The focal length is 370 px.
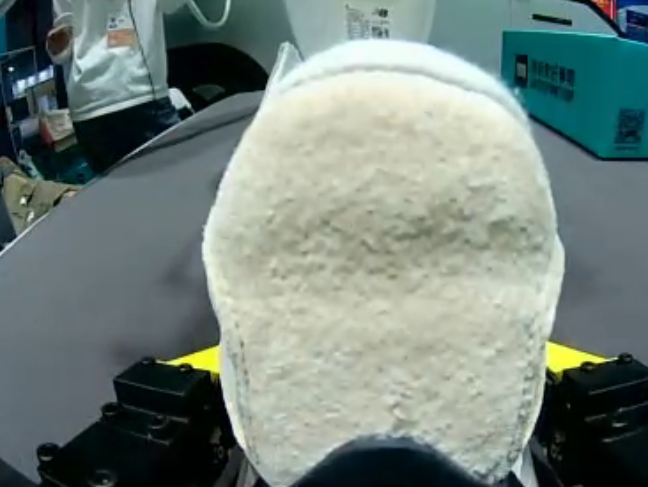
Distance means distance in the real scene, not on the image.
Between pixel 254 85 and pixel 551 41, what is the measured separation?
236.7 centimetres

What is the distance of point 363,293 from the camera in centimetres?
6.1

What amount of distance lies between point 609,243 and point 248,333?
240 mm

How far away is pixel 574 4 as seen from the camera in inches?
73.53

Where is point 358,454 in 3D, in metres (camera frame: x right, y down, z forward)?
(0.005, 0.037, 0.058)

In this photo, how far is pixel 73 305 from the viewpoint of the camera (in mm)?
204

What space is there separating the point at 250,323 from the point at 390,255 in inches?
1.08

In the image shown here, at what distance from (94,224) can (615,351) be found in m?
0.40

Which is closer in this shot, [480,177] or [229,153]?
[480,177]

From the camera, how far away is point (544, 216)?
5.8cm

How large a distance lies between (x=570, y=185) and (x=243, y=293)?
32.0cm

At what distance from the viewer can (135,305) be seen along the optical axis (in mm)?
201

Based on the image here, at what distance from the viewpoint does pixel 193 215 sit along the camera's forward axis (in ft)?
0.98

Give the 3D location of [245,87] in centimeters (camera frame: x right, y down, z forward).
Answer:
(-58.9, -107.9, 246.6)

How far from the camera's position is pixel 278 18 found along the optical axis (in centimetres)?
221.5

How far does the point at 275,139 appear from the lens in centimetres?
6.1

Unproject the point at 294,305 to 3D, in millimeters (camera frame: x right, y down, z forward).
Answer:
(-5, 10, 63)

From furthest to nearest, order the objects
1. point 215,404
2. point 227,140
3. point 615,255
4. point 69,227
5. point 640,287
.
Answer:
point 227,140, point 69,227, point 615,255, point 640,287, point 215,404

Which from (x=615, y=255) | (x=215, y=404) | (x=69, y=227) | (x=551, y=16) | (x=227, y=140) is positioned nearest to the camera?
(x=215, y=404)

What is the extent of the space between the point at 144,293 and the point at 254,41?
2555 mm

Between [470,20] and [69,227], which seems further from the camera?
[470,20]

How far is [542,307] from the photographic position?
2.34 inches
